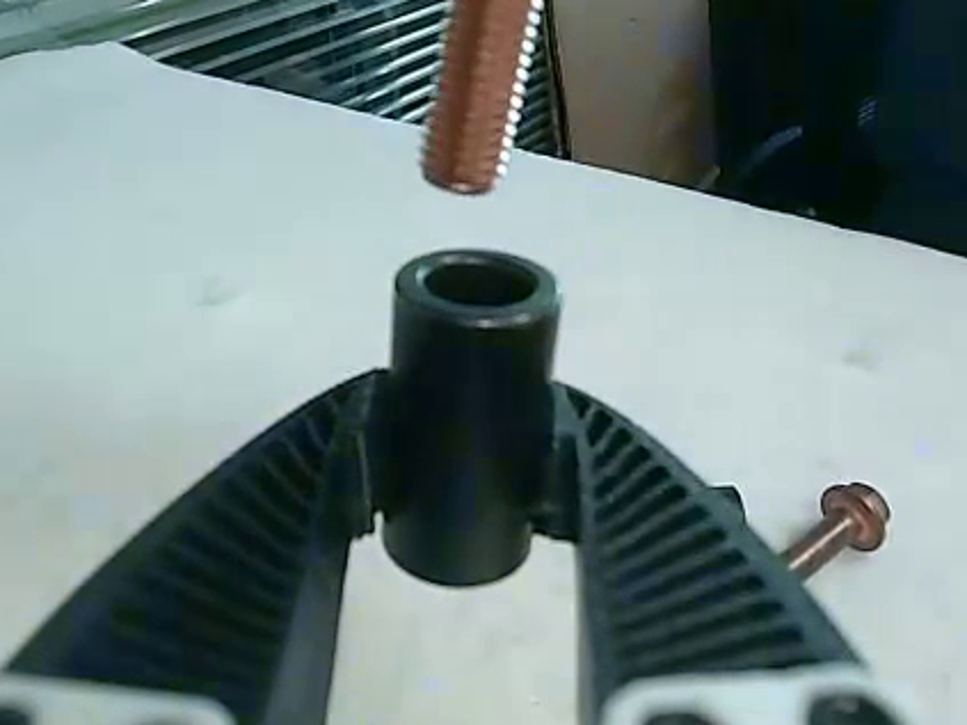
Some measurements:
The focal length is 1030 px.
Estimate the camera's range to the short black cylindrical sleeve. Use centimetres. Round it.
Answer: About 12 cm
Can you tell whether the short black cylindrical sleeve is broader than 3 cm? (yes/no)
Answer: No
Work out how long the short black cylindrical sleeve is. Use centimetres. Round it.
Answer: About 4 cm
